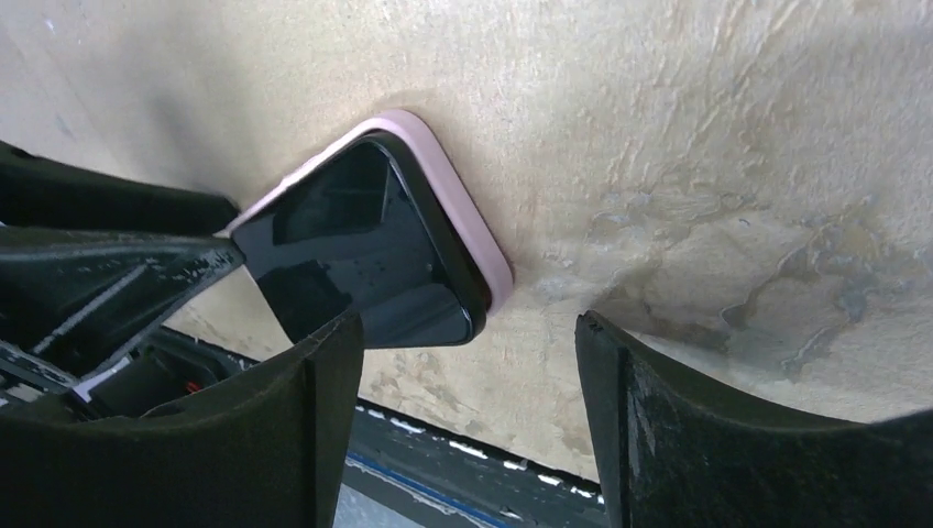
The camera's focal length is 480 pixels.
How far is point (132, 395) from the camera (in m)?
0.405
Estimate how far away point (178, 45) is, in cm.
18.8
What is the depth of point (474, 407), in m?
0.224
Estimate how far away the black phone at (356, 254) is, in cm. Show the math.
Actual size ≈ 7.2 cm
Edges: (308, 172), (409, 345)
Size in the image = √((409 - 308)² + (345 - 172)²) = 200 px
Distance from the camera = focal length × actual size / size in the image = 480 × 7.2 / 200 = 17.3 cm
